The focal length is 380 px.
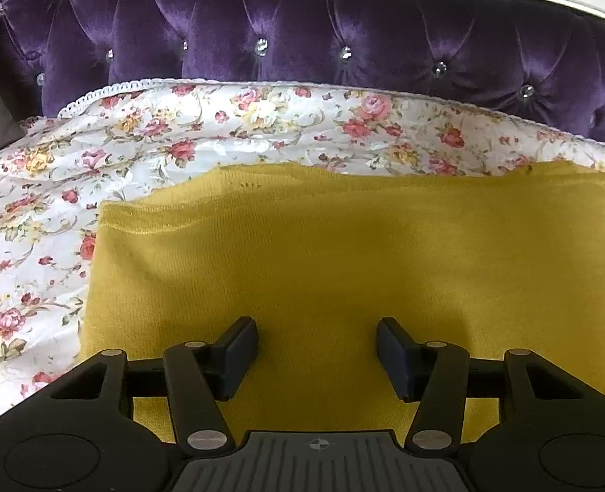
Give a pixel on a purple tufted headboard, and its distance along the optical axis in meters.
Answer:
(272, 17), 0.357 meters

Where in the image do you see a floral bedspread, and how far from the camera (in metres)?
(6,257), 0.198 metres

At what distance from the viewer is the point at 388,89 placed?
365 millimetres

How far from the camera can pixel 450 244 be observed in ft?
0.666

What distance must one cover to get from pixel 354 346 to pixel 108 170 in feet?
0.740

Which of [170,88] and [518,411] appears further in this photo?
[170,88]

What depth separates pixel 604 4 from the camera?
251 millimetres

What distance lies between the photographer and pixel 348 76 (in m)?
0.372

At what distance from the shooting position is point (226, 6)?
13.97 inches

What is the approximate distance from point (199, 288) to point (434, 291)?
0.115 metres

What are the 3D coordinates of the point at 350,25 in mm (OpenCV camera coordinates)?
(47, -228, 343)

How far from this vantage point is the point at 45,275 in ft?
0.632

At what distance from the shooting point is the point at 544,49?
0.949 ft

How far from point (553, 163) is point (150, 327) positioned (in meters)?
0.339

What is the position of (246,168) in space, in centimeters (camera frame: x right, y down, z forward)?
(-3.8, -5.3, 25.6)

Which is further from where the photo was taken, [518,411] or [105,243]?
[105,243]

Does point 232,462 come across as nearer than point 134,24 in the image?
Yes

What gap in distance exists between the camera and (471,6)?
299 millimetres

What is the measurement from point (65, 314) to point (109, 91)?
31.4 cm
